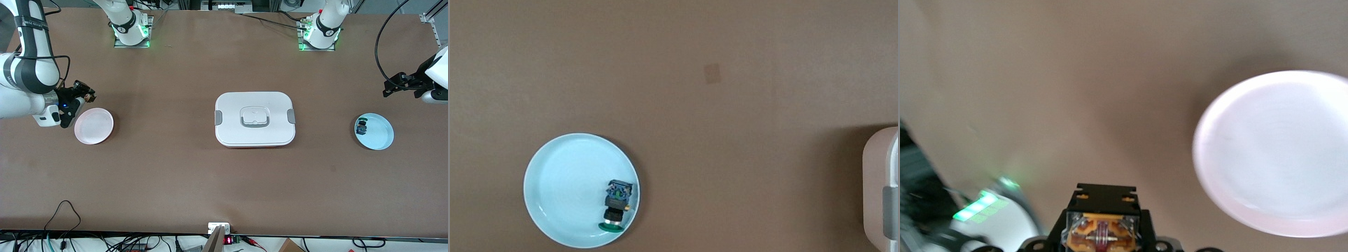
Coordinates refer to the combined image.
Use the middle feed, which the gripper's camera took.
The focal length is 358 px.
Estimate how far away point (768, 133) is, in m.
0.560
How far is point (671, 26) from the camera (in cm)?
54.3
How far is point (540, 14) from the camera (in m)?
0.544
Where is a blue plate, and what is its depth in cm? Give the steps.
Pixel: (560, 193)
Edge pixels: (523, 191), (639, 191)
Size in pixels = 639 - 523 = 116 px
Actual size: about 18.6 cm
Distance = focal length * actual size / size in pixels = 358 * 18.6 / 116 = 57.4 cm
